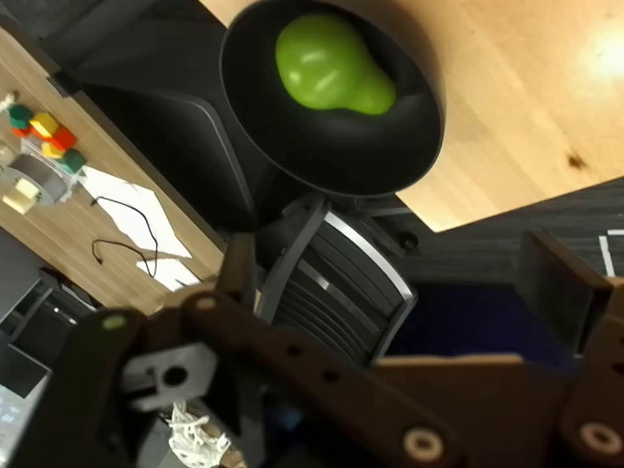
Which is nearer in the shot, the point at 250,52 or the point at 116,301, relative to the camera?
the point at 250,52

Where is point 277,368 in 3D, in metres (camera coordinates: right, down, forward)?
(-0.006, 0.024, 0.087)

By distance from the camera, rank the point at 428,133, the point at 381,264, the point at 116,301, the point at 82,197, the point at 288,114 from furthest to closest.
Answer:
the point at 116,301
the point at 381,264
the point at 82,197
the point at 288,114
the point at 428,133

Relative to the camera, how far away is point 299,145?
1.348 ft

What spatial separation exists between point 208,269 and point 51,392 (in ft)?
4.022

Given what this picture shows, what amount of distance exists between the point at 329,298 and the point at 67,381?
1284 millimetres

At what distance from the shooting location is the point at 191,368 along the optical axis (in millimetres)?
110

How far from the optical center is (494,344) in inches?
65.81

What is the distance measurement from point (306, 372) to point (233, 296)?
4.2 centimetres

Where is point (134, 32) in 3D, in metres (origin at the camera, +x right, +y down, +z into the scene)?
(-0.575, -0.655, 1.539)

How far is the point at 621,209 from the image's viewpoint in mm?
1456

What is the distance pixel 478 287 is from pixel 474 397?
1981mm

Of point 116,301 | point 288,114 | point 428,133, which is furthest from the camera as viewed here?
point 116,301

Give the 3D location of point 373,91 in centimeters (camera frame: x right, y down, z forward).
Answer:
(4.6, -10.7, 35.3)

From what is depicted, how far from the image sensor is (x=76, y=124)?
39.00 inches

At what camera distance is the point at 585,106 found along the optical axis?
318 mm

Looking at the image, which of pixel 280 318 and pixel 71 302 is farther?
pixel 71 302

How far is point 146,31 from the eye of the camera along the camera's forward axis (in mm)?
1532

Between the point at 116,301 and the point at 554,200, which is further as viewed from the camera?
the point at 116,301

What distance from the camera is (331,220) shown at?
1.354 meters

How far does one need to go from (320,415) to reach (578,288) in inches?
3.43

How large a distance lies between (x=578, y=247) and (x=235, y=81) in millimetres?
1624

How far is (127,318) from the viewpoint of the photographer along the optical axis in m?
0.108
